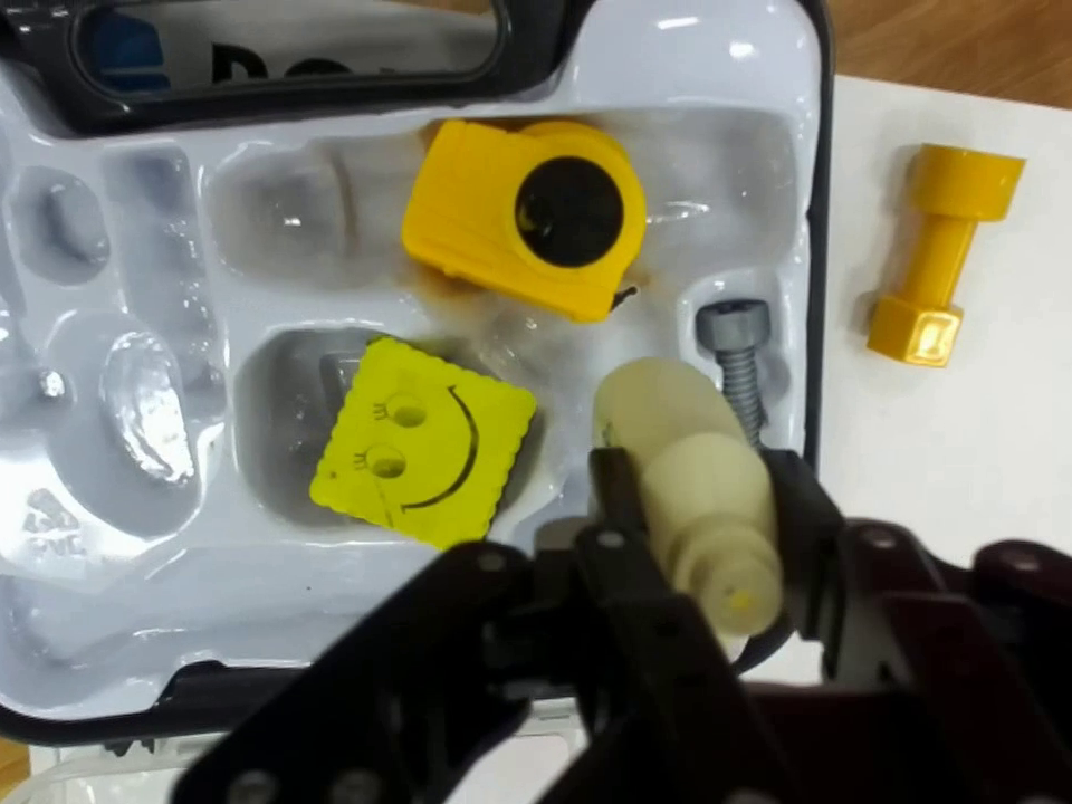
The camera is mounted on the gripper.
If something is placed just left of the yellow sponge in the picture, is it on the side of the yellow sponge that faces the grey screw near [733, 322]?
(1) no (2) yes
(1) no
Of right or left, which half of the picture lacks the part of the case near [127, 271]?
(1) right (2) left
(1) right
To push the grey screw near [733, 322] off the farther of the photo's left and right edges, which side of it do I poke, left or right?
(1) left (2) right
(2) right
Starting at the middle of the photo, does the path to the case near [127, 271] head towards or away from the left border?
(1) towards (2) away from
(1) towards
